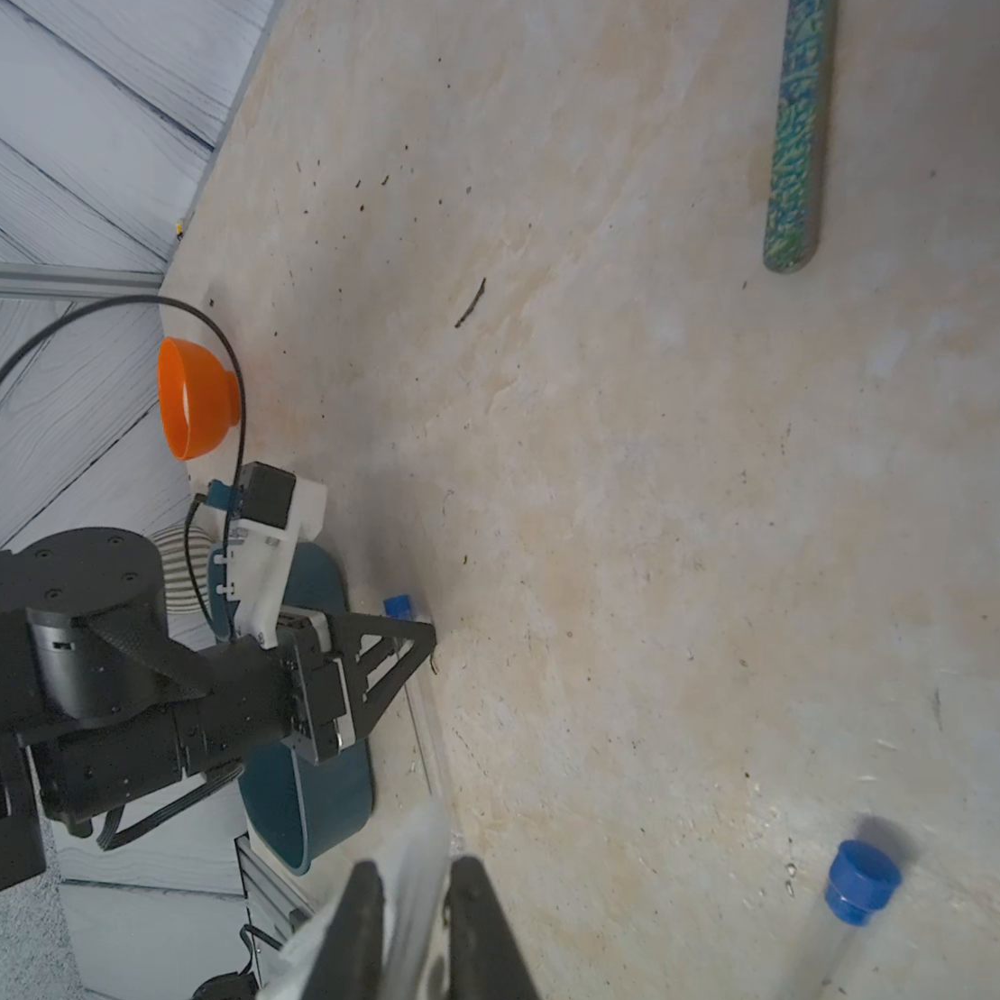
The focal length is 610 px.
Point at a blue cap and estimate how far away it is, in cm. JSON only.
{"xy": [865, 877], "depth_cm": 18.3}
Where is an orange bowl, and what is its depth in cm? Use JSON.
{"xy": [197, 389], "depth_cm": 54.2}
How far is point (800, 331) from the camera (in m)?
0.186
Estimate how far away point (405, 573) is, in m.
0.394
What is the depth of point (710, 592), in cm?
22.3
